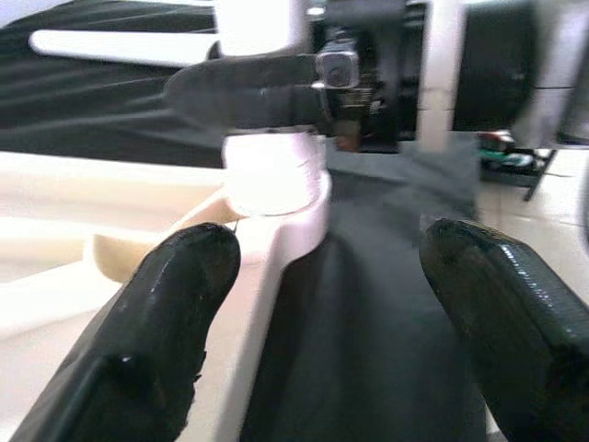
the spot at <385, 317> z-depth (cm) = 22
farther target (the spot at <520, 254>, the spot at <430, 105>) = spot at <430, 105>
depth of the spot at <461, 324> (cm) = 8
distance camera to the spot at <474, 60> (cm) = 12
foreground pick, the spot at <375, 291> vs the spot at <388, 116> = spot at <388, 116>
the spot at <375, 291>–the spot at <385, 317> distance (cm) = 2
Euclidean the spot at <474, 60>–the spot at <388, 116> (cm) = 3
